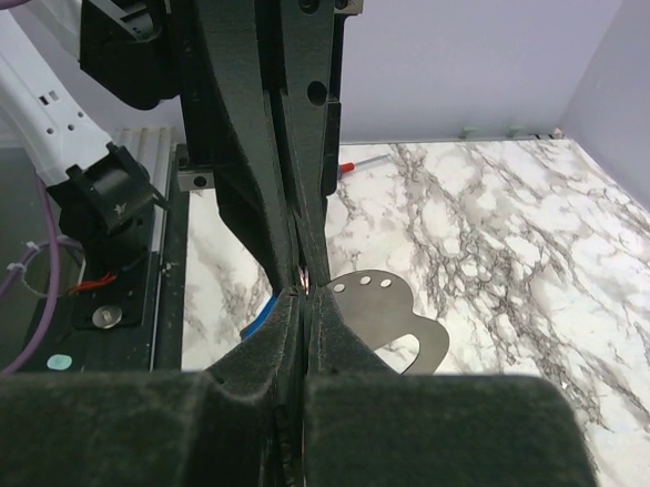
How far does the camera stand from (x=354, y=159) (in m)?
0.718

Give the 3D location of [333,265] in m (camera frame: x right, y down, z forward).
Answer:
(0.011, 0.028, 0.554)

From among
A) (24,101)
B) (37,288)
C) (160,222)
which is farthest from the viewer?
(160,222)

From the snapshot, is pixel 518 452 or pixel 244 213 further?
pixel 244 213

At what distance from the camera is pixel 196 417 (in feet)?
0.116

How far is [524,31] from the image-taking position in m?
0.722

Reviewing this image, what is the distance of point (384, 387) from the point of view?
3.2cm

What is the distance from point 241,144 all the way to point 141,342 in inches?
14.66

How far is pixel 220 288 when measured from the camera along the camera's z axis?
51.6cm

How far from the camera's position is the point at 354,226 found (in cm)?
60.7

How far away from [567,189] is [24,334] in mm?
780

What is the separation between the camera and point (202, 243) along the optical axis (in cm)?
56.3

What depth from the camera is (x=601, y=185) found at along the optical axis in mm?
725

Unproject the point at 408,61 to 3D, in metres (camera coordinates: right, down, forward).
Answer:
(0.140, -0.305, 0.723)

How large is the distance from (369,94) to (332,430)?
0.776 m

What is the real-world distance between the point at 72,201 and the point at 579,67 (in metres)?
0.855

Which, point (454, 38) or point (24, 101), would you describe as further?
point (454, 38)

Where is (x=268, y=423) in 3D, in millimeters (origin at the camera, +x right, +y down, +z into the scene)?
(-6, 20, 49)

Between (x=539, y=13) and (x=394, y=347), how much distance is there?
2.003 ft

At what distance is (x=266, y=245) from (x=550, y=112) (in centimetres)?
87.7

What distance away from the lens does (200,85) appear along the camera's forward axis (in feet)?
0.577

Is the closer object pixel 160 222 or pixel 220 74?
pixel 220 74

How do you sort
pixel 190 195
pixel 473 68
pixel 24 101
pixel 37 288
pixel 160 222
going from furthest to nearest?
pixel 473 68
pixel 190 195
pixel 160 222
pixel 37 288
pixel 24 101
